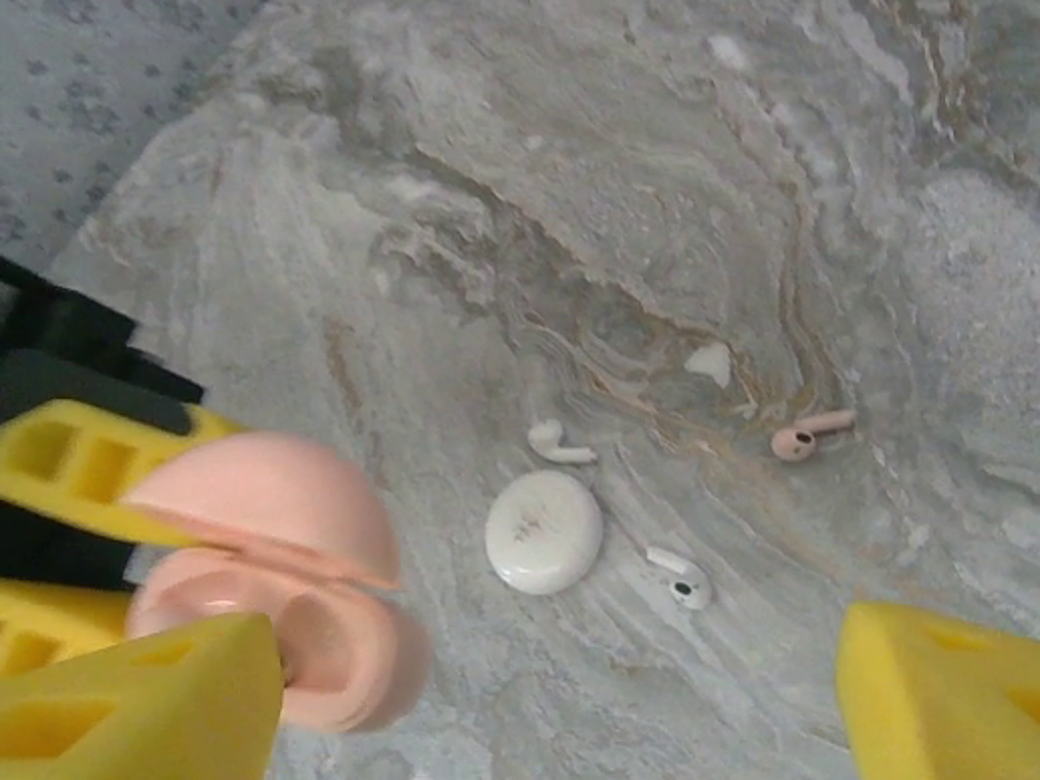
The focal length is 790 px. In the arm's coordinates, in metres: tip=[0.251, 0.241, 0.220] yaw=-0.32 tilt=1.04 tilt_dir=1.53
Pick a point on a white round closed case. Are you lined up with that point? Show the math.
White round closed case: pixel (545, 533)
Going straight down, the gripper lands at: (825, 749)
Gap right in the picture ≈ -0.090 m
Gap up in the picture ≈ 0.079 m
Picture right, in the arm's axes = (cos(yaw), sin(yaw)) = (cos(-0.32), sin(-0.32)) = (0.949, -0.315)
Picture up, in the arm's axes = (-sin(yaw), cos(yaw)) = (0.315, 0.949)
Move = gap right × picture right + gap up × picture up = -0.090 × (0.949, -0.315) + 0.079 × (0.315, 0.949) = (-0.061, 0.103) m
Target = tip + move = (0.251, 0.241) + (-0.061, 0.103) = (0.190, 0.344) m
Distance to move = √((-0.061)² + 0.103²) = 0.120 m
Lined up (within 0.02 m)? 0.120 ≥ 0.02, so no
